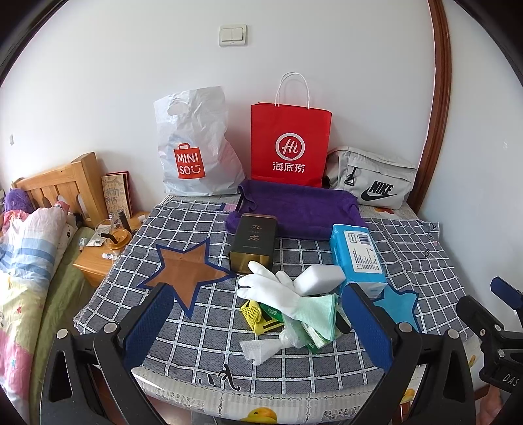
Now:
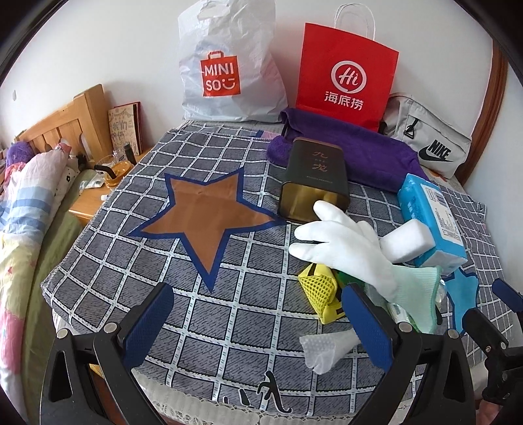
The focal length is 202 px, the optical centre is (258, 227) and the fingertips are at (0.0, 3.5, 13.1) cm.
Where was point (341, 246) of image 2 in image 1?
[260, 289]
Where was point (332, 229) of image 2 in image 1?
[256, 279]
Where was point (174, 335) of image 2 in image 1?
[169, 345]
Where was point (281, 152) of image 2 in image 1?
[235, 224]
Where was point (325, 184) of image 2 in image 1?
[255, 250]
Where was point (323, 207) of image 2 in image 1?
[253, 265]
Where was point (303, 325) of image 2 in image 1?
[245, 337]
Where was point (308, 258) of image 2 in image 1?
[244, 297]
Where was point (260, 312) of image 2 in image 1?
[219, 329]
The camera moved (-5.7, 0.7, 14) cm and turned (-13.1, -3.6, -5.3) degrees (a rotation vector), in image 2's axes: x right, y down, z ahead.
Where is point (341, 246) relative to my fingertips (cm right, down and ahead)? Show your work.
Match in image 1: (260, 289)
Lens distortion: too large to triangulate
Depth by eye ≈ 16.7 cm
Right of the camera ≈ 7.4 cm
Down from the camera ≈ 1.7 cm
Offset = (right, down, depth) − fingertips = (7.4, 1.7, 16.7) − (0.0, 3.5, 13.1) = (7.4, -1.8, 3.6) cm
Between the fingers? no
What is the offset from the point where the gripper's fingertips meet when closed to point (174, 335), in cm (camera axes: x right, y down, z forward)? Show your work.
Match in image 1: (169, 345)
Lens distortion: too large to triangulate
Depth by eye ≈ 16.0 cm
Right of the camera ≈ -8.0 cm
Down from the camera ≈ 10.3 cm
Offset = (right, down, depth) − fingertips = (-8.0, 10.3, 16.0) − (0.0, 3.5, 13.1) = (-8.0, 6.8, 2.9) cm
Between the fingers? no
